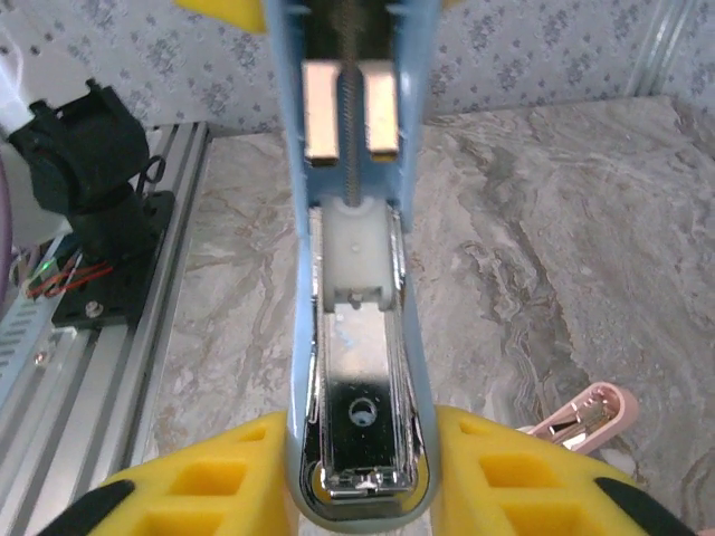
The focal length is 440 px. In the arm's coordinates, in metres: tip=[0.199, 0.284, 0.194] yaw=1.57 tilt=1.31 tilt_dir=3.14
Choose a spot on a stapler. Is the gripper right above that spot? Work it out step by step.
Stapler: at (355, 335)
Going straight down, the gripper lands at: (363, 433)
Offset right in the image ≈ -0.001 m
Offset up in the image ≈ 0.007 m
Image right, in the arm's axes = (cos(yaw), sin(yaw)) = (cos(1.57), sin(1.57)) = (0.001, 1.000)
Image up, in the arm's axes = (-sin(yaw), cos(yaw)) = (-1.000, 0.001)
Move = offset right × image right + offset up × image up = -0.001 × (0.001, 1.000) + 0.007 × (-1.000, 0.001) = (-0.007, -0.001) m
New position = tip + move = (0.199, 0.284) + (-0.007, -0.001) = (0.192, 0.283) m
Length of the move = √((-0.007)² + (-0.001)²) = 0.007 m
Lined up (within 0.02 m)? 0.007 < 0.02, so yes
